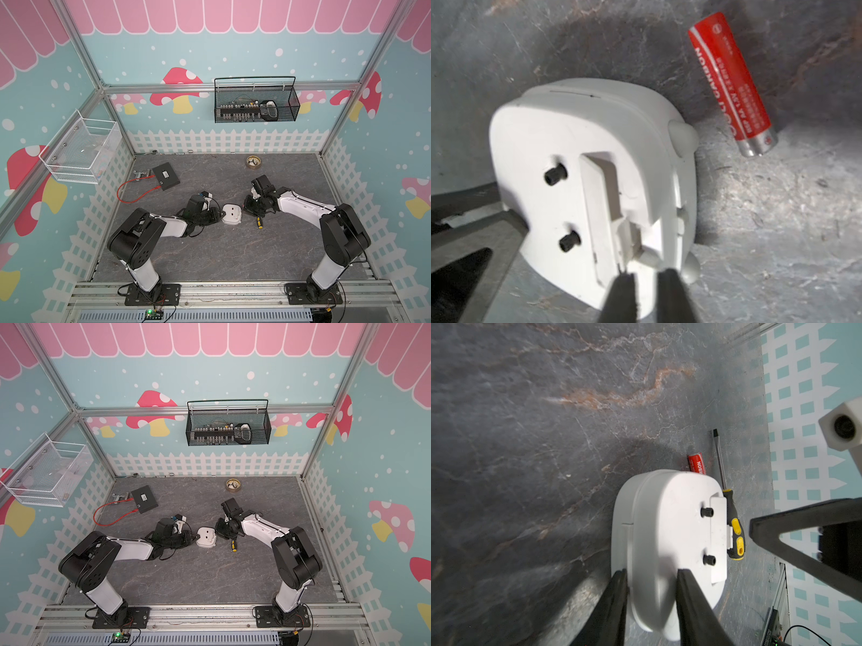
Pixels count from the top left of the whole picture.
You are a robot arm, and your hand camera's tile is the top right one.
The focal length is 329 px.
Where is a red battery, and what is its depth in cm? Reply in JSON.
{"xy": [733, 90], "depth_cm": 11.1}
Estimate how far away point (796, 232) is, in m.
0.129
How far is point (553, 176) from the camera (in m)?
0.131
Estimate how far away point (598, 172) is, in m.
0.120
